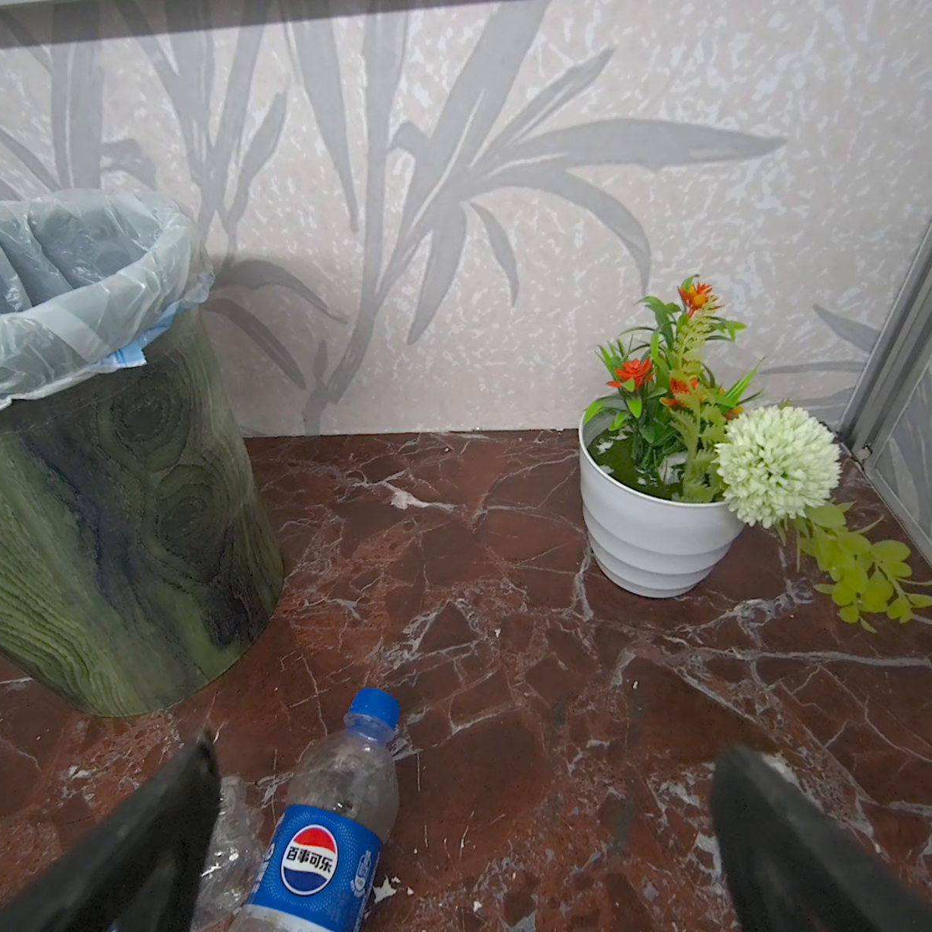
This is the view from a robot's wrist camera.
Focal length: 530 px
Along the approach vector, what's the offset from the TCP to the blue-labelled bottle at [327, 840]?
94 millimetres
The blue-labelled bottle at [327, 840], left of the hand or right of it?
left
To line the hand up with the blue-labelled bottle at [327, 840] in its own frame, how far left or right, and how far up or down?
left by 62 millimetres and down by 182 millimetres
